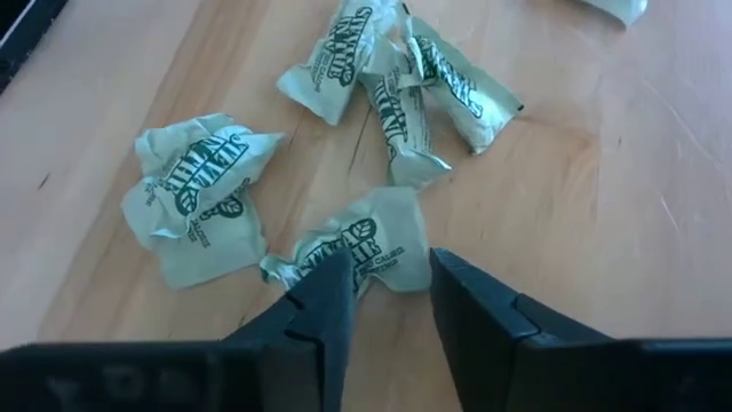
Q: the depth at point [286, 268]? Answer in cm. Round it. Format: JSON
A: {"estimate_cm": 11}
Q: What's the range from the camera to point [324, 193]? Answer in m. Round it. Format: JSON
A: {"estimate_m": 0.12}
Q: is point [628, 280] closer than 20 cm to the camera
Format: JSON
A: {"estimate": true}
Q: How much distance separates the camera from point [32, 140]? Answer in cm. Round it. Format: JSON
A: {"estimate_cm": 14}
